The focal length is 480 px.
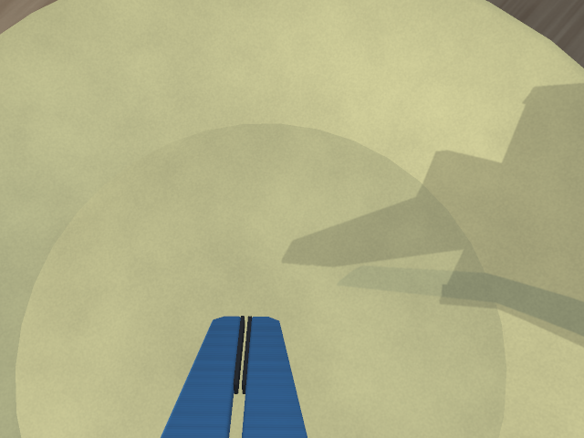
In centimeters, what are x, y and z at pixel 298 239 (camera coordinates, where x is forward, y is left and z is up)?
(15.6, -0.2, -0.7)

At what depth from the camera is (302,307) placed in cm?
15.1

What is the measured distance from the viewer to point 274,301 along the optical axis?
0.15 meters

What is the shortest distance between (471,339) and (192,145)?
0.359 feet

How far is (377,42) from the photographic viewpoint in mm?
162

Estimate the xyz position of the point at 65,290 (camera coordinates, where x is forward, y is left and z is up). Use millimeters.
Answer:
(154, 72, -23)

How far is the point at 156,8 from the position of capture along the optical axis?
163mm

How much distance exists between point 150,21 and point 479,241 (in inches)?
5.14

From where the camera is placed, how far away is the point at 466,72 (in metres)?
0.16

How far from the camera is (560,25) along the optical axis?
179 millimetres

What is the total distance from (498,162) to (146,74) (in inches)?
4.73

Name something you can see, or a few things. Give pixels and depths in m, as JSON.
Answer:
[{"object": "plate", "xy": [295, 200], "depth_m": 0.160}]

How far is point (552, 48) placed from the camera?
0.491ft

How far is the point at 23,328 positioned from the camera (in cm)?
15.1

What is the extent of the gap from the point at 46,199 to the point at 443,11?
143mm
